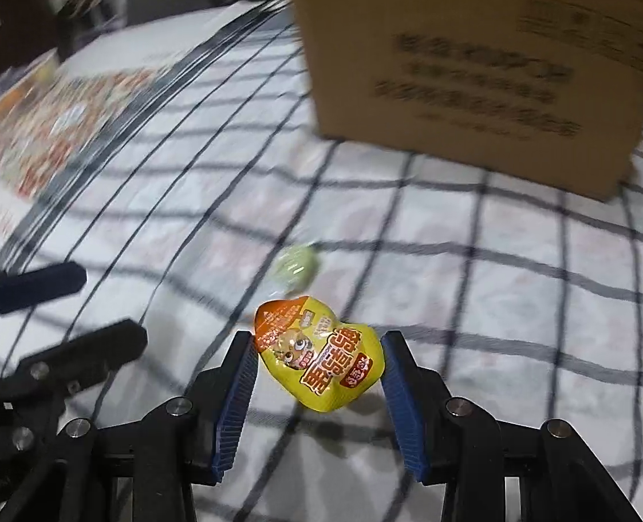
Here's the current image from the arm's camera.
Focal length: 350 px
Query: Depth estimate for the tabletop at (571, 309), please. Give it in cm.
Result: Estimated at 16.0cm.
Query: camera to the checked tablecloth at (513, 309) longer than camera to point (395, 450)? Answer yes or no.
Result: yes
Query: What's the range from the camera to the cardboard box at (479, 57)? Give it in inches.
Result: Somewhere near 6.1in.
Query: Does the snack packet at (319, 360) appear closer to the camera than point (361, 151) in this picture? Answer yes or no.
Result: yes
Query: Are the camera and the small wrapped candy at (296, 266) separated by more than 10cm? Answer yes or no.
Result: yes
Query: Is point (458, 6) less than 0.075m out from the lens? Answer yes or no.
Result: no
